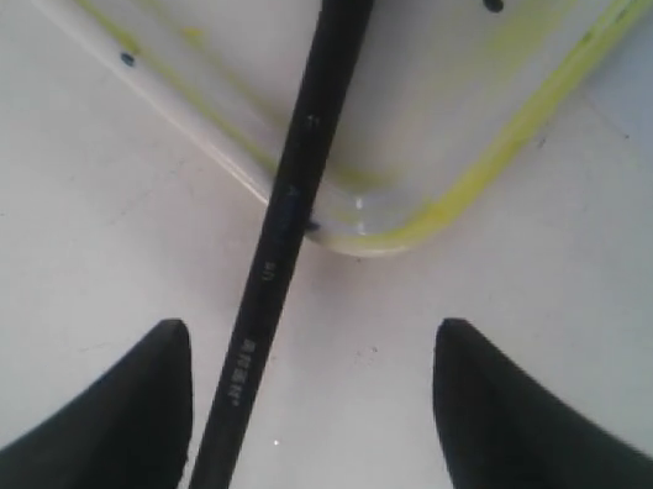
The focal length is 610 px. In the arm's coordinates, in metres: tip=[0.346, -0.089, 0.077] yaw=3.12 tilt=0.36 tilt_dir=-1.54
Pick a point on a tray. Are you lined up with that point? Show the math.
Tray: at (494, 21)
Going straight down, the gripper lands at: (314, 310)
Offset right in the picture ≈ 0.050 m
Offset up in the picture ≈ 0.083 m
Picture right, in the arm's axes = (cos(yaw), sin(yaw)) = (cos(3.12), sin(3.12)) = (-1.000, 0.022)
Picture up, in the arm's axes = (-sin(yaw), cos(yaw)) = (-0.022, -1.000)
Move = offset right × picture right + offset up × picture up = 0.050 × (-1.000, 0.022) + 0.083 × (-0.022, -1.000) = (-0.052, -0.082) m
New position = tip + move = (0.346, -0.089) + (-0.052, -0.082) = (0.294, -0.171) m
Distance to move = √((-0.052)² + (-0.082)²) = 0.097 m
Lined up (within 0.02 m)? 0.097 ≥ 0.02, so no
